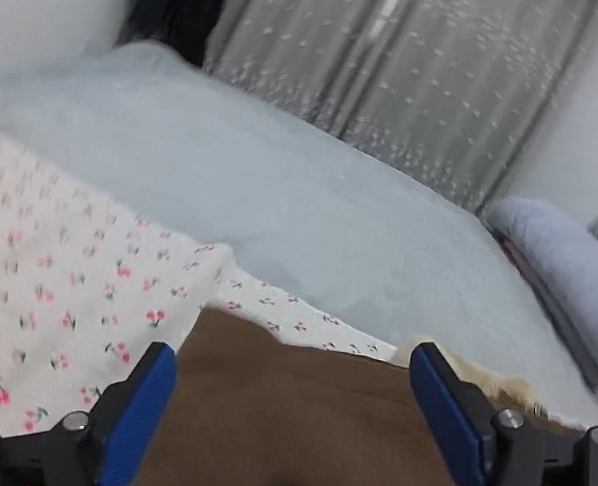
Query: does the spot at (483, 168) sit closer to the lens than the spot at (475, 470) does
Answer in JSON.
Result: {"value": false}
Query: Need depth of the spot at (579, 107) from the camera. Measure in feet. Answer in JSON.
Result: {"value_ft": 5.0}
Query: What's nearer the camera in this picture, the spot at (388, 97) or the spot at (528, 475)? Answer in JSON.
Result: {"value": "spot at (528, 475)"}
